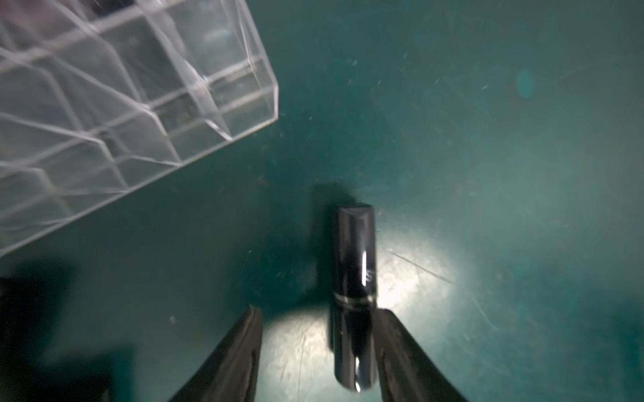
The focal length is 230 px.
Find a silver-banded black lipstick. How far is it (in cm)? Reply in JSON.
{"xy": [354, 270], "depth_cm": 9.5}
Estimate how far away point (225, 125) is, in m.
0.10
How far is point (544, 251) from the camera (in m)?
0.13
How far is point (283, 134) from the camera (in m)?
0.10
